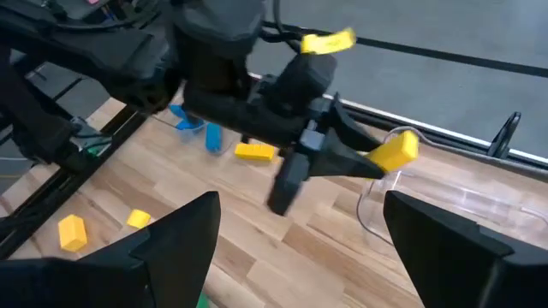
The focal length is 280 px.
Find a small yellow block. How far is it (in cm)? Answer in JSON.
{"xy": [73, 238], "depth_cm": 51.6}
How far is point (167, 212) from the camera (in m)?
0.537
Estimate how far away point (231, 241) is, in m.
0.475
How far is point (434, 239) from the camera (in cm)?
7.8
